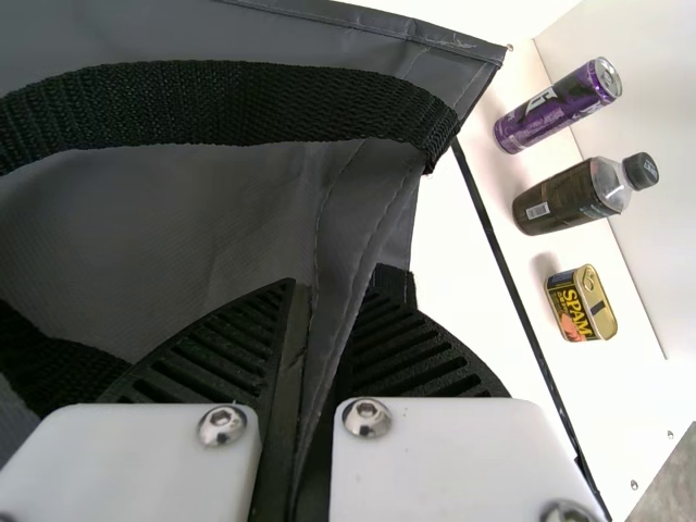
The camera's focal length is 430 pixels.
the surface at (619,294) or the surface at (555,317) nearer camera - the surface at (555,317)
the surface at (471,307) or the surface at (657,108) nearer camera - the surface at (471,307)
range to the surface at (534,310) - 56.1 cm
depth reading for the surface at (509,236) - 57.1 cm
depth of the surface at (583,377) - 58.2 cm
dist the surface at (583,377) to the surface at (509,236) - 22.3 cm
